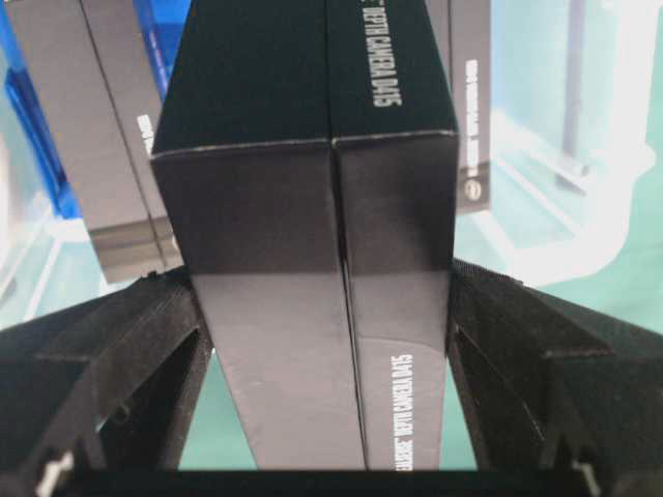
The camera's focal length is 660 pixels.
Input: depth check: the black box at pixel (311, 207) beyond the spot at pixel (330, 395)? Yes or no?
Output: no
